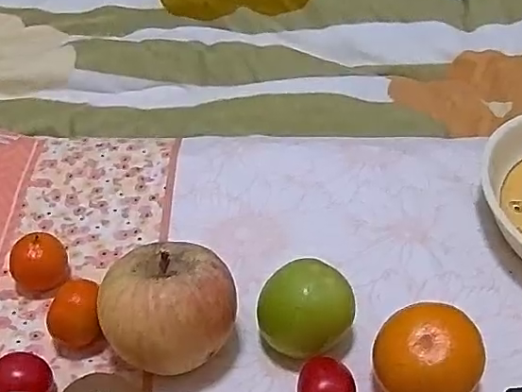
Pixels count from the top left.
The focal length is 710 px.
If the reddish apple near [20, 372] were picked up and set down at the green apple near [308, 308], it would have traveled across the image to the right.
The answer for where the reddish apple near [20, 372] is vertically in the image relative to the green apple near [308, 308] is down.
